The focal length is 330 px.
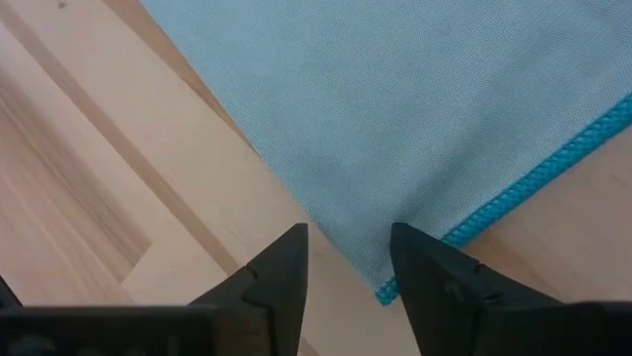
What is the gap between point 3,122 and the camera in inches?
6.22

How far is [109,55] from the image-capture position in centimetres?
13.9

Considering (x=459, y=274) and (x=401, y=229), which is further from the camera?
(x=401, y=229)

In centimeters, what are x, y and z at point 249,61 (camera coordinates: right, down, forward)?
(-2.4, -4.3, 12.2)

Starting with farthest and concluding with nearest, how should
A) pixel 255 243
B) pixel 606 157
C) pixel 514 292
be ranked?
pixel 255 243 > pixel 606 157 > pixel 514 292

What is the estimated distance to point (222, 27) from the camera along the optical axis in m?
0.124

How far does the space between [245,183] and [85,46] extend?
0.095m

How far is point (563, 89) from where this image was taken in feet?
0.312

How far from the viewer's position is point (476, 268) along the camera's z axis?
0.234 ft

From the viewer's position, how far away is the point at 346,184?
0.383 ft

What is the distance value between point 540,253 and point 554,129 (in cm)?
3.7

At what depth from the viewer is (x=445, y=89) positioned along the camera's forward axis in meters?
0.105

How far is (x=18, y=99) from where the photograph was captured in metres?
0.154

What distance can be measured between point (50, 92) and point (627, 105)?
0.214 m

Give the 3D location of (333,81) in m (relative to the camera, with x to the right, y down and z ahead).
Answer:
(0.006, -0.033, 0.115)

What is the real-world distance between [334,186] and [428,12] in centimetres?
6.4

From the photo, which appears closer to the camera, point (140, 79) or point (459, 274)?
point (459, 274)

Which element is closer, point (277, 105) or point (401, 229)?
point (401, 229)

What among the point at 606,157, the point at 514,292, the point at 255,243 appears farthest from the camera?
the point at 255,243

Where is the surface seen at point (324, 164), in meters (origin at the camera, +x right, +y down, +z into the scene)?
(0.003, -0.005, 0.118)

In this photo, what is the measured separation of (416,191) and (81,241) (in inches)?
5.73

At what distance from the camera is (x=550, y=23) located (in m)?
0.094
